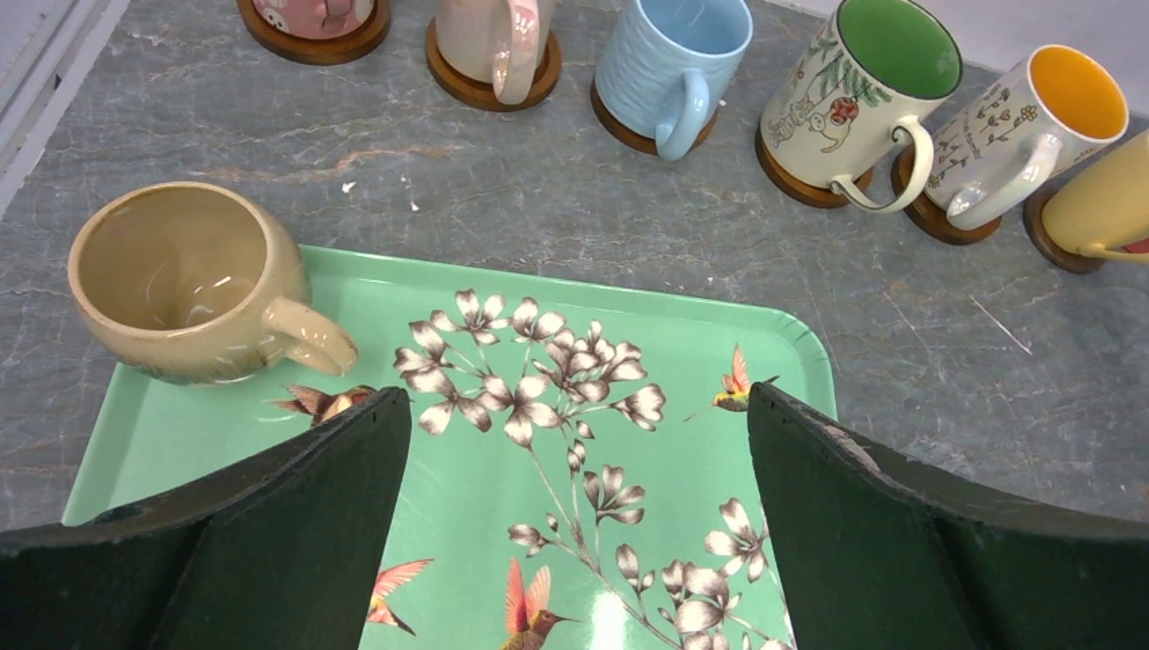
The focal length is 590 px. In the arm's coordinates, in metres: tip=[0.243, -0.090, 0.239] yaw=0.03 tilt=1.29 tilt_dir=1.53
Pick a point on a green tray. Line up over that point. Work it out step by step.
Green tray: pixel (480, 507)
Where the gripper would land: (494, 502)
Offset right in the picture: about -0.008 m
Offset up in the picture: about -0.003 m
Picture right, in the arm's axes = (cos(yaw), sin(yaw)) = (cos(0.03), sin(0.03)) = (1.000, 0.030)
Picture up, in the arm's axes = (-sin(yaw), cos(yaw)) = (-0.030, 1.000)
Move = offset right * picture right + offset up * picture up = -0.008 * (1.000, 0.030) + (-0.003) * (-0.030, 1.000) = (-0.008, -0.003) m
Goal = tip + move = (0.243, -0.090) + (-0.008, -0.003) = (0.235, -0.093) m
Length of the move = sqrt((-0.008)^2 + (-0.003)^2) = 0.009 m
Already lined up (within 0.02 m)? 0.009 < 0.02, so yes
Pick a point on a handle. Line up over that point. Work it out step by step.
Handle: pixel (324, 351)
Where the gripper would land: (494, 502)
Offset right in the picture: about -0.096 m
Offset up in the picture: about 0.066 m
Picture right, in the arm's axes = (cos(yaw), sin(yaw)) = (cos(0.03), sin(0.03)) = (1.000, 0.030)
Picture up, in the arm's axes = (-sin(yaw), cos(yaw)) = (-0.030, 1.000)
Move = offset right * picture right + offset up * picture up = -0.096 * (1.000, 0.030) + 0.066 * (-0.030, 1.000) = (-0.098, 0.063) m
Goal = tip + move = (0.243, -0.090) + (-0.098, 0.063) = (0.145, -0.027) m
Length of the move = sqrt((-0.098)^2 + 0.063^2) = 0.117 m
Already lined up (within 0.02 m)? 0.117 >= 0.02, so no
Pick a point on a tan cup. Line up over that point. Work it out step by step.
Tan cup: pixel (189, 283)
Where the gripper would land: (494, 502)
Offset right in the picture: about -0.185 m
Offset up in the picture: about 0.116 m
Picture right, in the arm's axes = (cos(yaw), sin(yaw)) = (cos(0.03), sin(0.03)) = (1.000, 0.030)
Picture up, in the arm's axes = (-sin(yaw), cos(yaw)) = (-0.030, 1.000)
Move = offset right * picture right + offset up * picture up = -0.185 * (1.000, 0.030) + 0.116 * (-0.030, 1.000) = (-0.188, 0.110) m
Goal = tip + move = (0.243, -0.090) + (-0.188, 0.110) = (0.055, 0.020) m
Length of the move = sqrt((-0.188)^2 + 0.110^2) = 0.218 m
Already lined up (within 0.02 m)? 0.218 >= 0.02, so no
